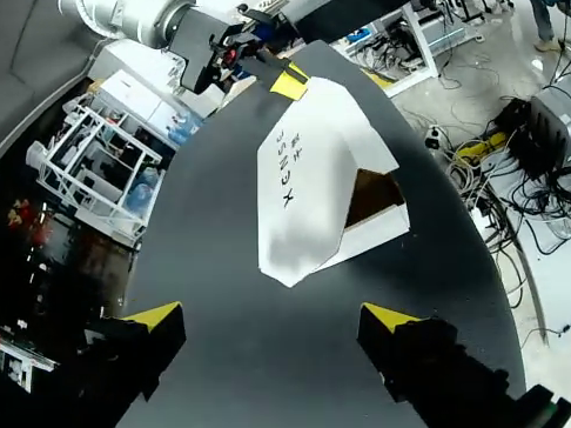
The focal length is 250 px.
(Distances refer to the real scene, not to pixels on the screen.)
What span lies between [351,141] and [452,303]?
145 mm

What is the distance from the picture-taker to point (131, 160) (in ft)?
10.477

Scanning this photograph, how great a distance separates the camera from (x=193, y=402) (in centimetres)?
24.0

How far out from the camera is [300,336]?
0.215 meters

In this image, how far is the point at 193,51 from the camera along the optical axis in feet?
0.740

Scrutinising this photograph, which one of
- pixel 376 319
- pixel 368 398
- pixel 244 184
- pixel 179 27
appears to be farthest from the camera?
pixel 244 184

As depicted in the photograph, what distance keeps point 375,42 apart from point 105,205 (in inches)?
139.56

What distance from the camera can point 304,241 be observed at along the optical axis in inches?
7.46

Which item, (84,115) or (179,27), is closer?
(179,27)

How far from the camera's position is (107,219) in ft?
8.916

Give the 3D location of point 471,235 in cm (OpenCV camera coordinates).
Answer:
(15.2, 1.6, 16.0)

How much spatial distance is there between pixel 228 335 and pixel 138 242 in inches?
136.09

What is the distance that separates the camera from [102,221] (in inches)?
108.76

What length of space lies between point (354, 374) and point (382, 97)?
0.336 metres

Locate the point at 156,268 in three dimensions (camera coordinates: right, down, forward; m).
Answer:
(-0.281, 0.120, 0.484)

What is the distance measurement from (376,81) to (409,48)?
38.7 cm

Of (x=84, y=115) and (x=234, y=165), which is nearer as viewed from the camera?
(x=234, y=165)

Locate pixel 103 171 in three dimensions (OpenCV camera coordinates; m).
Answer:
(-2.468, -0.609, 2.702)

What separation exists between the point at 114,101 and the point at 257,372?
4433mm

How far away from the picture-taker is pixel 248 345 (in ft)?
0.800

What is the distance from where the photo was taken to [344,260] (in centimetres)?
22.8

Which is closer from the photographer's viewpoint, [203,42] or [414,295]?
[414,295]

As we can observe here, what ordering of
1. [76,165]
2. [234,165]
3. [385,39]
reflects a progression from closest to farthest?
[234,165]
[385,39]
[76,165]
